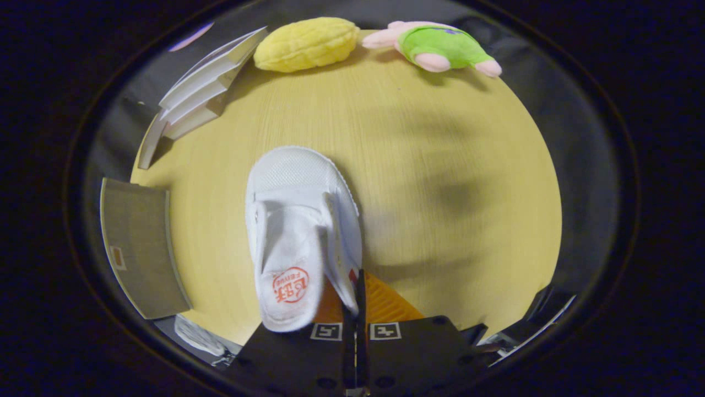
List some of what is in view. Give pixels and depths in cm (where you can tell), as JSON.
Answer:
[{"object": "box", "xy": [137, 248]}, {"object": "white shoe", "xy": [300, 220]}, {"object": "round wooden table", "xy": [429, 165], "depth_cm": 15.6}]

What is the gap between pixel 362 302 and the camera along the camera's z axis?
95 millimetres

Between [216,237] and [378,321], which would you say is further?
[216,237]

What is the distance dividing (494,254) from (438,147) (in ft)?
0.453

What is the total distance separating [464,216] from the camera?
0.147 meters

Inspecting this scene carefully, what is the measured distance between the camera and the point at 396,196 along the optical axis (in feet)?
0.507

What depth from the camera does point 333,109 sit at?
17.5 centimetres

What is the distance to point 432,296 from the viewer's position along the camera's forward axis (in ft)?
0.455

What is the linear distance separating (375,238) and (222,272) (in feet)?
0.610

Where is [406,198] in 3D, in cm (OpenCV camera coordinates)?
(4.3, -0.8, 15.3)

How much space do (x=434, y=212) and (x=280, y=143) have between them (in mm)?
175

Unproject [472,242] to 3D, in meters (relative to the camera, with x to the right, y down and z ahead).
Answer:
(0.108, 0.040, 0.143)

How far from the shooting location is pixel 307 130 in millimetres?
173

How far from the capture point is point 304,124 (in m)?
0.175

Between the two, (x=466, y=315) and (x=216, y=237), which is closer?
(x=466, y=315)

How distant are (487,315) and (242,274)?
0.283 m

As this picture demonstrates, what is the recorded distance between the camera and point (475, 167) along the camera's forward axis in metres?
0.153
